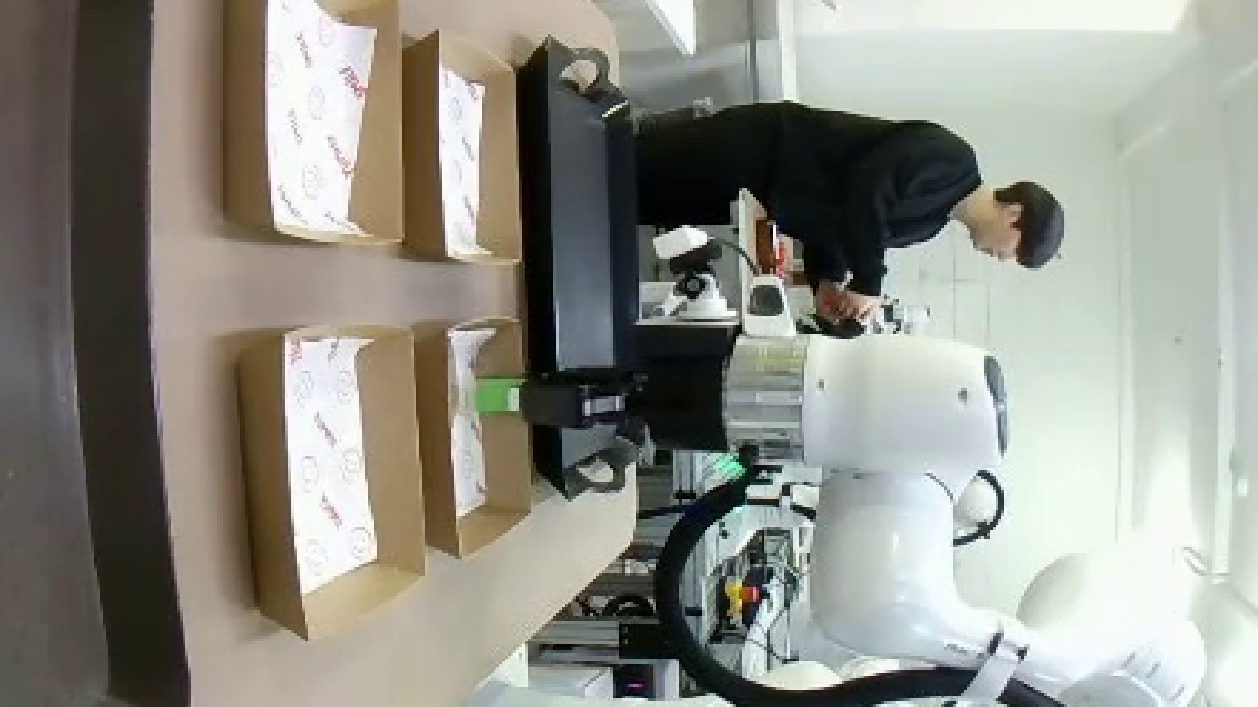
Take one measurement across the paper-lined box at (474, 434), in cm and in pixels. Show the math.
Actual span ≈ 15.5 cm
Edges: (468, 324), (482, 548)
Span in pixels = √((482 − 468)² + (548 − 324)²) = 224 px
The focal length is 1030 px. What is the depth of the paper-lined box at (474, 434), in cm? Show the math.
Distance from the camera = focal length × actual span ÷ span in pixels = 1030 × 15.5 ÷ 224 = 71.3 cm
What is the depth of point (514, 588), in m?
0.794
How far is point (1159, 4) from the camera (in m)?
3.846
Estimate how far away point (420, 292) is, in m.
0.628
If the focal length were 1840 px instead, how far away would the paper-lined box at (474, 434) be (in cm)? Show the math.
Distance from the camera = focal length × actual span ÷ span in pixels = 1840 × 15.5 ÷ 224 = 127.3 cm
